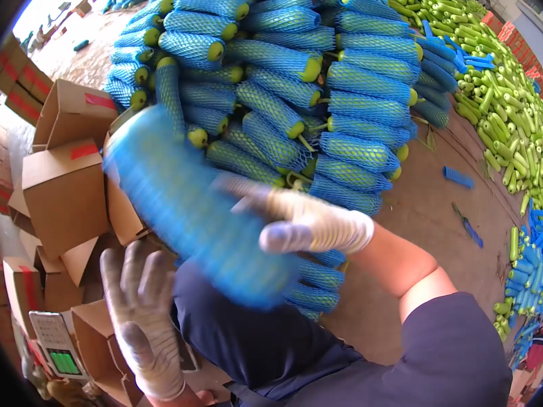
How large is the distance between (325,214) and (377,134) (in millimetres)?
393

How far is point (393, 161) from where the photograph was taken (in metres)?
0.46

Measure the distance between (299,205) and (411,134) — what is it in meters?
0.49

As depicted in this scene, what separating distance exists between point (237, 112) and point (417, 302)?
64.9 cm

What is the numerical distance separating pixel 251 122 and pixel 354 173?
31.6 cm

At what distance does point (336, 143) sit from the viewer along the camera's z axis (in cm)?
50.7

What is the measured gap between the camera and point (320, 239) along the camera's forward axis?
191 mm

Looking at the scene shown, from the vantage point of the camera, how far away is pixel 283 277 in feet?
0.62

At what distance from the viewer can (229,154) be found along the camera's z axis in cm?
60.8

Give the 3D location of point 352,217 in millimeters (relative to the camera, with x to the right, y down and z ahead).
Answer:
(90, 16, 221)

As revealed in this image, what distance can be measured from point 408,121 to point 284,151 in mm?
356

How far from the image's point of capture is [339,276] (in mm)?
557

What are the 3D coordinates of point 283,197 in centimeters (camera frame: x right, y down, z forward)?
(1.2, -0.6, 20.6)

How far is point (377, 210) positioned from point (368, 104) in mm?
303

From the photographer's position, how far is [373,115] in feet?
1.52

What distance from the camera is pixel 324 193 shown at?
559 millimetres

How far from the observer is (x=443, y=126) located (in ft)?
2.20

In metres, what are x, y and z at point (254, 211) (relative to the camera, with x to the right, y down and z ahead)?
(-0.017, 0.008, 0.207)
